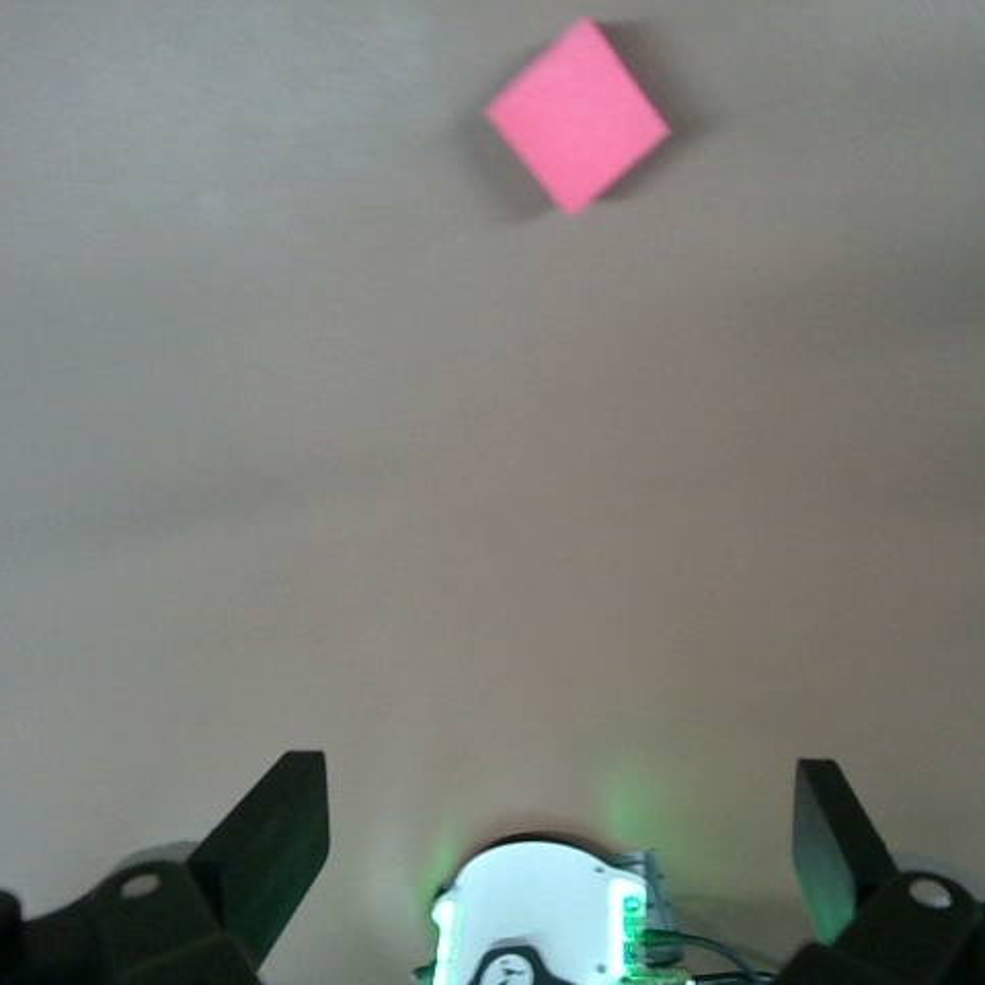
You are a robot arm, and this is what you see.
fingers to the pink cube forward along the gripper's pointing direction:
8 inches.
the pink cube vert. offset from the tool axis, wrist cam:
9 inches up.
